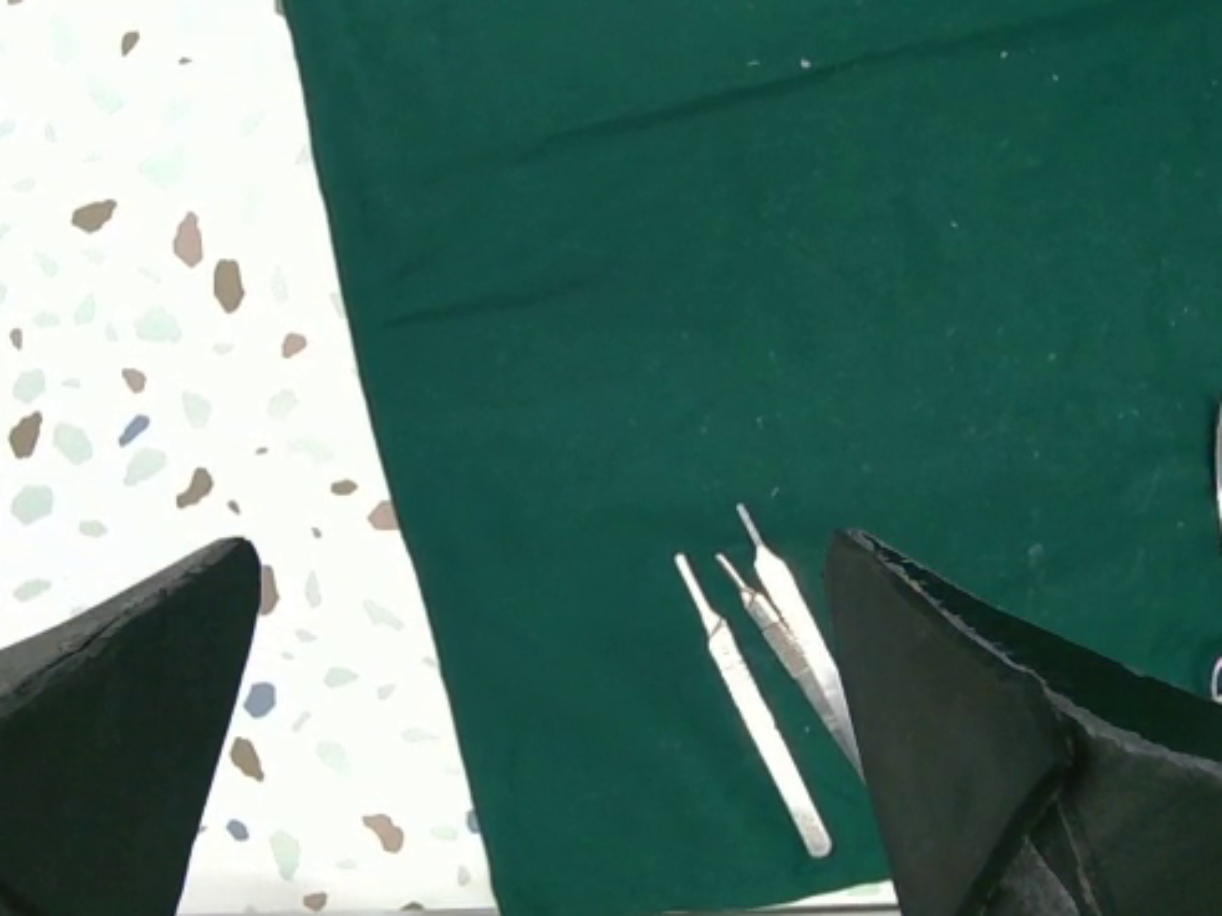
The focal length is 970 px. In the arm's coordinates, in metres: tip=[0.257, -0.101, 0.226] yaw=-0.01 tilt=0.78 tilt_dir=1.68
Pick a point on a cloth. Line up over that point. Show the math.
Cloth: pixel (820, 153)
Going straight down, the gripper lands at: (632, 412)
Gap right in the image ≈ 0.066 m
Gap up in the image ≈ 0.094 m
Image right, in the arm's axes = (cos(yaw), sin(yaw)) = (cos(-0.01), sin(-0.01)) = (1.000, -0.010)
Image up, in the arm's axes = (-sin(yaw), cos(yaw)) = (0.010, 1.000)
Move = gap right × image right + gap up × image up = 0.066 × (1.000, -0.010) + 0.094 × (0.010, 1.000) = (0.067, 0.093) m
New position = tip + move = (0.257, -0.101) + (0.067, 0.093) = (0.324, -0.008) m
Distance to move = √(0.067² + 0.093²) = 0.115 m
Lined up to begin with (within 0.02 m)? 0.115 ≥ 0.02, so no
